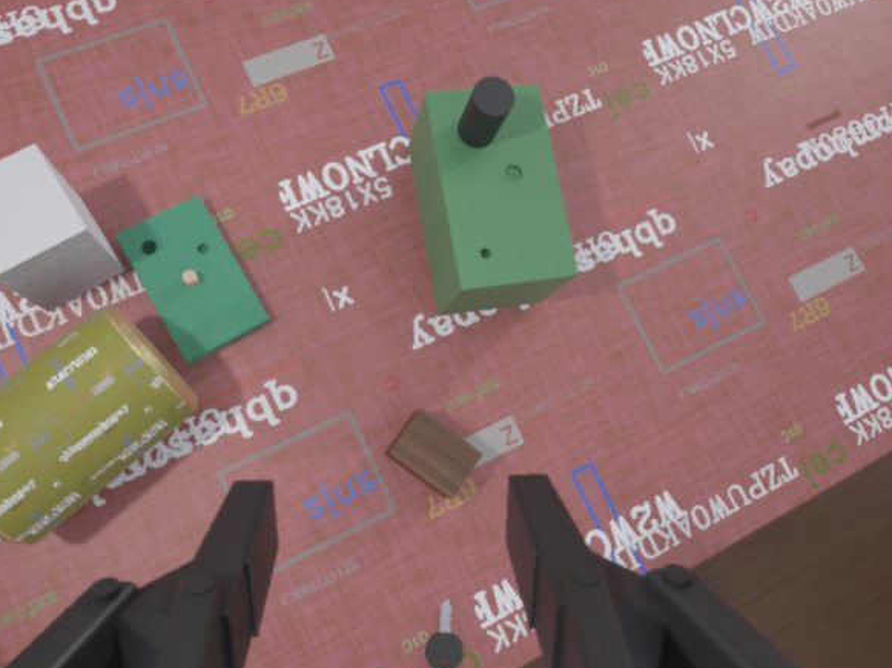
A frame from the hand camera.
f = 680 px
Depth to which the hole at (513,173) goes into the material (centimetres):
0.3
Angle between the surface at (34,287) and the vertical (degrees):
0
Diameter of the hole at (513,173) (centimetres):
1.0
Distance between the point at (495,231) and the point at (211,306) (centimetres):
17.1
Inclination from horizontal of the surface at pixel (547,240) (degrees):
0
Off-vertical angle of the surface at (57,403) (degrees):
87
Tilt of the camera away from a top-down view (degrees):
16
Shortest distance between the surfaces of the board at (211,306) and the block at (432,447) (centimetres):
10.3
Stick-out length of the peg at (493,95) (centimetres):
3.7
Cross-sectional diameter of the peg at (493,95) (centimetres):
2.2
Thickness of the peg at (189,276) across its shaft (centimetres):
0.8
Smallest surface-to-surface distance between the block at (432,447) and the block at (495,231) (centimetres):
6.3
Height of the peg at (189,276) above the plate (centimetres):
0.8
